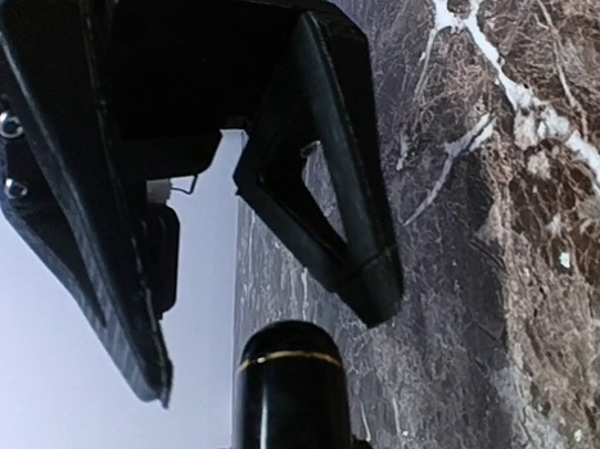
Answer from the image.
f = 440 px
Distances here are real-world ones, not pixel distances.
The vector from the spot at 260,90 to the spot at 540,348 has a length of 0.112 m.
The picture puts the spot at 114,406 at a depth of 0.596 m.
In camera coordinates, the spot at 260,90 has a depth of 0.127 m.
Measured from the camera, the spot at 7,250 is 0.652 m away.
